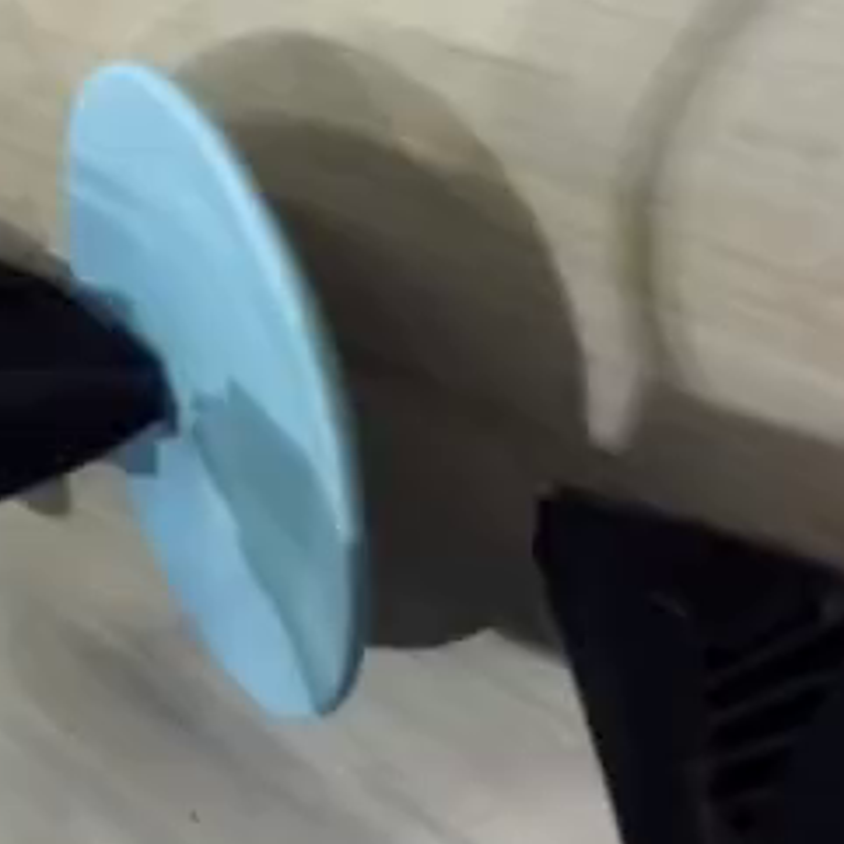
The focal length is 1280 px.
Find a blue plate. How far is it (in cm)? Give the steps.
Pixel: (225, 429)
Edges: (138, 64), (307, 715)
Span in pixels = sqrt((307 - 138)^2 + (715 - 64)^2) = 673 px
True span: about 10.7 cm
Distance from the camera = focal length * true span / span in pixels = 1280 * 10.7 / 673 = 20.4 cm
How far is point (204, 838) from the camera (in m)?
0.311
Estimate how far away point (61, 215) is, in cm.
26.8
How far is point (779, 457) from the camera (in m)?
0.177
